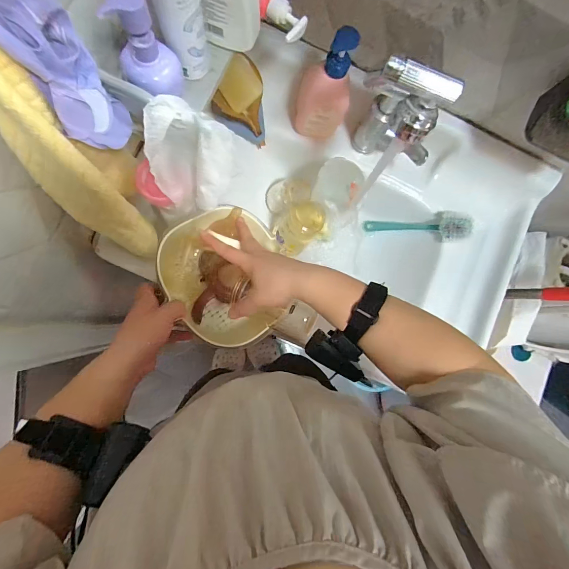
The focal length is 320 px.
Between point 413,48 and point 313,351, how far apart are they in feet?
1.549

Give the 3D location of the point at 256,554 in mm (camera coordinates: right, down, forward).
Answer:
(-17, 159, 187)

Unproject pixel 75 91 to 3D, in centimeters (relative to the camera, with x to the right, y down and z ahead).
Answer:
(-19.5, -18.0, 29.6)

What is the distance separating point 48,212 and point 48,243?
1.70 inches

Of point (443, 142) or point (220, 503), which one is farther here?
point (443, 142)

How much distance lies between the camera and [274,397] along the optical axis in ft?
0.944

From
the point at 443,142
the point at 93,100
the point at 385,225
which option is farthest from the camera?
the point at 385,225

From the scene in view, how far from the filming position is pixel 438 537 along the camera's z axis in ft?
0.556

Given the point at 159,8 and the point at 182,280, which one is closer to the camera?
the point at 159,8

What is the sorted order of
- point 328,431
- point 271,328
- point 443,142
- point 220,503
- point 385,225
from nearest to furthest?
point 220,503, point 328,431, point 271,328, point 443,142, point 385,225

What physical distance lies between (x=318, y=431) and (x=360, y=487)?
53 millimetres

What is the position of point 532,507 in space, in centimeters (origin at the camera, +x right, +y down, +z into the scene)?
(12.2, 10.9, 15.6)

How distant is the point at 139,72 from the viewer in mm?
353

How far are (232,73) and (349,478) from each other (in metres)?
0.584

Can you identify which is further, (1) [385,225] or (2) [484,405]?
(1) [385,225]

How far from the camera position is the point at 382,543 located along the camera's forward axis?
0.587 ft

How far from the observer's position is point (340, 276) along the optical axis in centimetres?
36.4

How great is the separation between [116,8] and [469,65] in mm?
494

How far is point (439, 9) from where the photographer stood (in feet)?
1.378

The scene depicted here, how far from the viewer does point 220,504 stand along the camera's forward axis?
8.24 inches

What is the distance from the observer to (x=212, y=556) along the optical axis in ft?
0.602

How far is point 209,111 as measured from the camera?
57.2 cm

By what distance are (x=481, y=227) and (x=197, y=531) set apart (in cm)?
68.3
